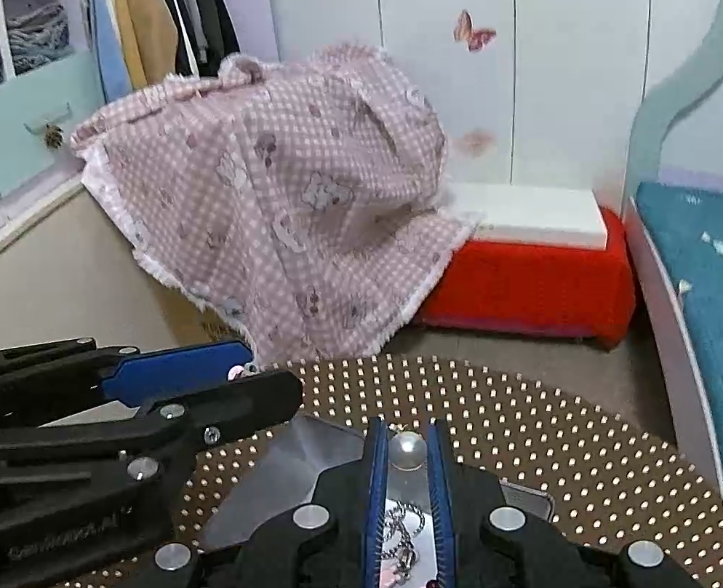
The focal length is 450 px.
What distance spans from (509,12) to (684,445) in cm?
117.7

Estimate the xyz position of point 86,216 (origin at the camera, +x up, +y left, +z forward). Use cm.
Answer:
(17.9, 61.7, 85.7)

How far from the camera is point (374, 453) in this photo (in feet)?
0.323

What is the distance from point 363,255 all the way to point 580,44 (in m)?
0.876

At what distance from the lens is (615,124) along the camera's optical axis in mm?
1127

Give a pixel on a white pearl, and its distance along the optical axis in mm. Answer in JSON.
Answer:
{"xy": [407, 449], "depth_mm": 122}

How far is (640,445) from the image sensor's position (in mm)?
245

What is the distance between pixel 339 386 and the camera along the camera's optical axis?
1.112 feet

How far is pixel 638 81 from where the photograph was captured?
3.360ft

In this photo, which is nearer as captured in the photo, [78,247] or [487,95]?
[78,247]

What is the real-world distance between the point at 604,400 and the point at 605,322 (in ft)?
0.740

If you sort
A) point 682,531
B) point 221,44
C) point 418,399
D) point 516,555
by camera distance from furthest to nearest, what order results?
1. point 221,44
2. point 418,399
3. point 682,531
4. point 516,555

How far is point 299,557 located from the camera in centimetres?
6.7

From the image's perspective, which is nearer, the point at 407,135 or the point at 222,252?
the point at 222,252

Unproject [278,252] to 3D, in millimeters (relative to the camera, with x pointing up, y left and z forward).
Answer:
(75, 150, 804)

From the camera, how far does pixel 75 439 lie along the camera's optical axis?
81mm

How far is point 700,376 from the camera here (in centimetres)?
61.9

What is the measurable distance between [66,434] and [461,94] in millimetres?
1376
